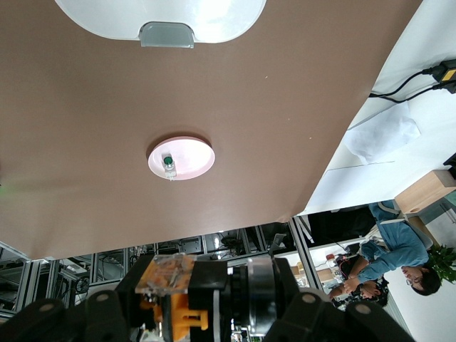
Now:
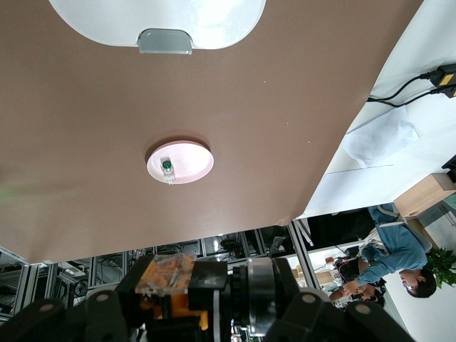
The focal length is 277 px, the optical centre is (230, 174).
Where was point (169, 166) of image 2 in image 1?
[171, 162]
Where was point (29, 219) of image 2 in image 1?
[31, 215]
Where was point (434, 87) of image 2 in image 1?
[437, 82]
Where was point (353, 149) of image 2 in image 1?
[355, 145]
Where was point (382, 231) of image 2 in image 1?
[382, 228]
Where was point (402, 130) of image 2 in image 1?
[403, 126]
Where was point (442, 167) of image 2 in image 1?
[444, 164]
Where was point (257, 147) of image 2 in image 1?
[258, 143]
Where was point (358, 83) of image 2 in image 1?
[359, 78]
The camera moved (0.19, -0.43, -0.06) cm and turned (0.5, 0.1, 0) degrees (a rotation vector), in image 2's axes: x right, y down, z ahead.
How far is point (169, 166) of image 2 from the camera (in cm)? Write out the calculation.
In image 1: (171, 162)
Lens distortion: small
Corrected for the turn = (171, 162) rotated by (-0.5, -0.1, 0) degrees = (171, 164)
Parallax in x = 171 - 169 = 2 px, too small to triangulate
Depth ≈ 76.0 cm
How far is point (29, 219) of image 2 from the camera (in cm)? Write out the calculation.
In image 1: (31, 215)
Lens distortion: small
Corrected for the turn = (31, 215) rotated by (-0.5, -0.1, 0) degrees = (30, 218)
Parallax in x = 30 - 29 = 1 px, too small to triangulate
Depth ≈ 86.5 cm
